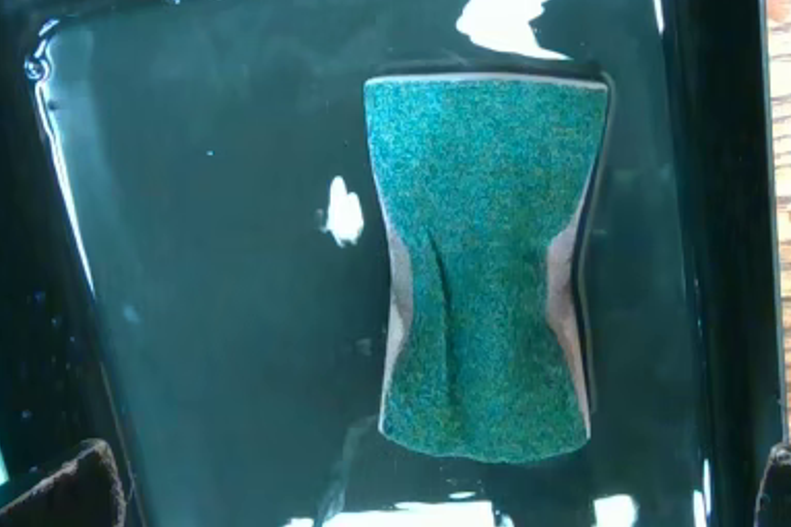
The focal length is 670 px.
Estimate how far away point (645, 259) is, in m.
0.179
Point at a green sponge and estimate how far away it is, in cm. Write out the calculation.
Pixel: (486, 141)
Endpoints: (486, 75), (486, 459)
Size in the image = 459 - 75 = 384 px
Physical size ≈ 9.3 cm
Depth = focal length · physical size / size in the image = 670 · 9.3 / 384 = 16.2 cm
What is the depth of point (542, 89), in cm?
14.9
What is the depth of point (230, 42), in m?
0.178
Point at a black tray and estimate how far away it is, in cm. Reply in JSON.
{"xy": [133, 60], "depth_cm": 18.2}
